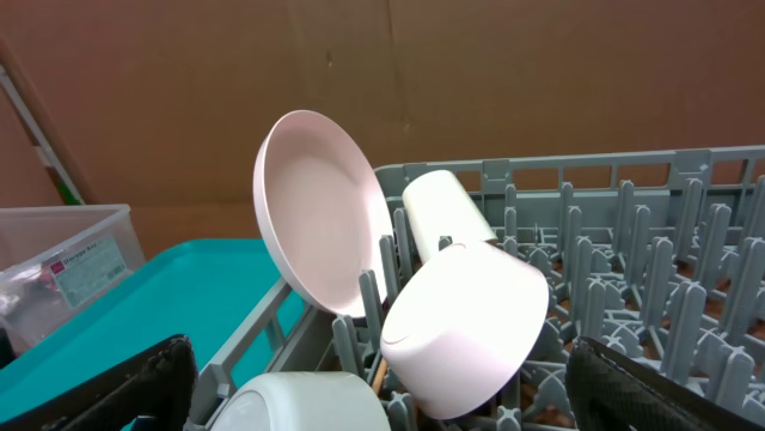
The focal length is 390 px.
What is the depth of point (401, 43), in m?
0.533
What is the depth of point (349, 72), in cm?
57.2
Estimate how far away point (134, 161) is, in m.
0.813
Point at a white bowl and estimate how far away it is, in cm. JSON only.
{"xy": [469, 310], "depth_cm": 20.8}
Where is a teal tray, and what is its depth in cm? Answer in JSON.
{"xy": [197, 287], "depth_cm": 49.0}
